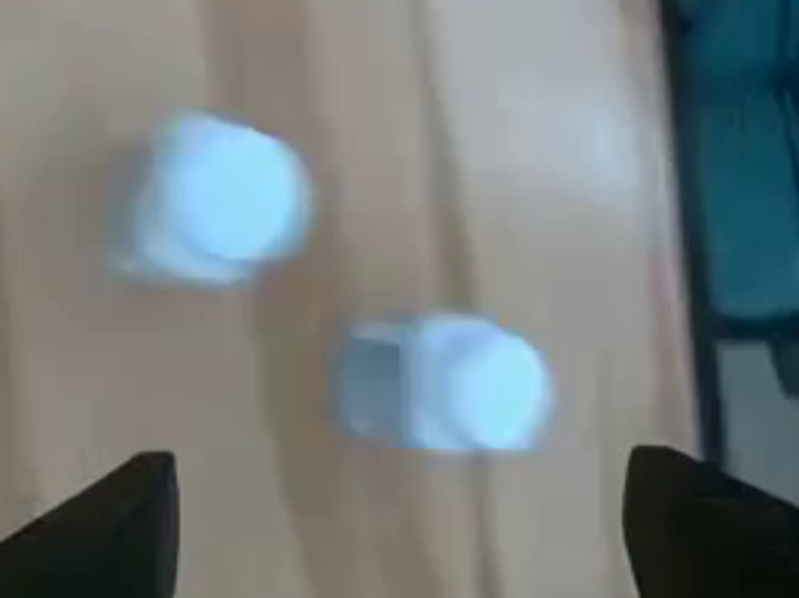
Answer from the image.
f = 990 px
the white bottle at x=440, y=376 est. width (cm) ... 5.0
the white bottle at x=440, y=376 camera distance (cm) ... 33.3
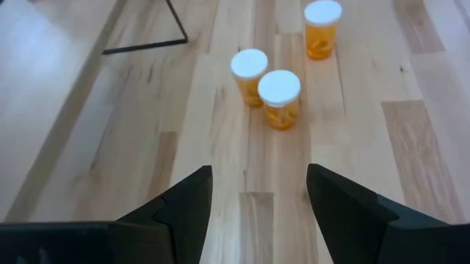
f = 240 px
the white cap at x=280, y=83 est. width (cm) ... 4.6
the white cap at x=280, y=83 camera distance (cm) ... 25.7
